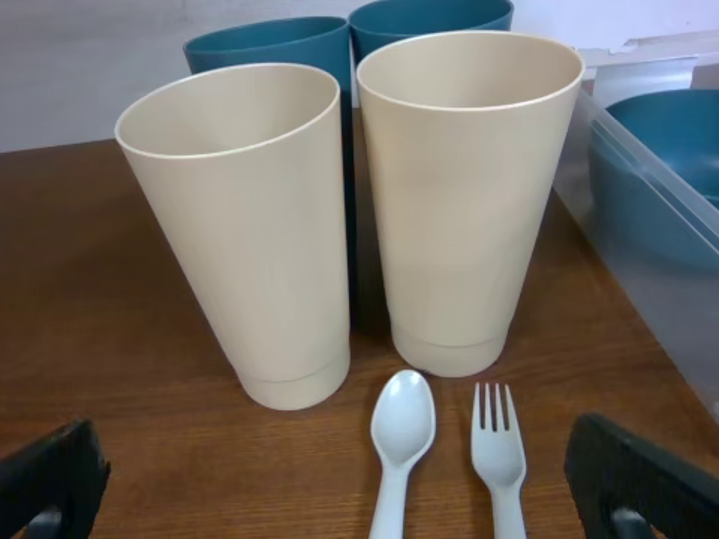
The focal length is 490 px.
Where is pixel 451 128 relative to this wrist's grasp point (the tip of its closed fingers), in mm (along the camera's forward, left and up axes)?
(82, -38, 85)

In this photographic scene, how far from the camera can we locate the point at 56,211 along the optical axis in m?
0.474

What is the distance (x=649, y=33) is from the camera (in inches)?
22.45

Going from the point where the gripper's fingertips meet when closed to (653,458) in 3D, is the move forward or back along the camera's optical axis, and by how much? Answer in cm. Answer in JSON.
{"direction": "back", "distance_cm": 2.0}

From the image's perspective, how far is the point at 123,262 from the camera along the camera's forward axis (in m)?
0.398

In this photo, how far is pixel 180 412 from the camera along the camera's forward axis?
28.0 centimetres

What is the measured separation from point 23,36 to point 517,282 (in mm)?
596

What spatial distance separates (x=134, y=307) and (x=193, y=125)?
185 millimetres

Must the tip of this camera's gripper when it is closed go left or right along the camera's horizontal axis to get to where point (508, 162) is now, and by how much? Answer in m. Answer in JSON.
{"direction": "right", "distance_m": 0.061}

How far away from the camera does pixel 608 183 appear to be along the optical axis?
0.287 m

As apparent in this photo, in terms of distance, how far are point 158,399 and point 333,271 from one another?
150mm

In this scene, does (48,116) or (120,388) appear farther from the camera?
(48,116)

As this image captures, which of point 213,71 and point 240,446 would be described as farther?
point 240,446

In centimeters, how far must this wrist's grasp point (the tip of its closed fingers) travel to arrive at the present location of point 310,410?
18.8

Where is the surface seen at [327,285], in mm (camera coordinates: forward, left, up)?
(225, 15, -7)

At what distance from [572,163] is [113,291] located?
350mm

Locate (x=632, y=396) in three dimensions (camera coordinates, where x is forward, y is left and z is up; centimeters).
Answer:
(26.8, -14.8, -6.9)

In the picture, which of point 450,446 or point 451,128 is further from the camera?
point 450,446

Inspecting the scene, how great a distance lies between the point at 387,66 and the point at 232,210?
10.6 centimetres

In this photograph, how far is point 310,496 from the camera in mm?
238

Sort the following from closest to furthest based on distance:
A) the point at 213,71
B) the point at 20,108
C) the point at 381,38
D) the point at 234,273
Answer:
the point at 234,273
the point at 213,71
the point at 381,38
the point at 20,108

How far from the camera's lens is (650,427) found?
0.830 ft

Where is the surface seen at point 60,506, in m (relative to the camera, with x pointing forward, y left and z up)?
(0.080, 0.051, -0.040)

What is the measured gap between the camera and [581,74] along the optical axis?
184 mm

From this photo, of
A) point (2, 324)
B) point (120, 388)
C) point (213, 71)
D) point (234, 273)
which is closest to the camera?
point (234, 273)

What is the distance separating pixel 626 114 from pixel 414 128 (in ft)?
0.955

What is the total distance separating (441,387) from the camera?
0.280 m
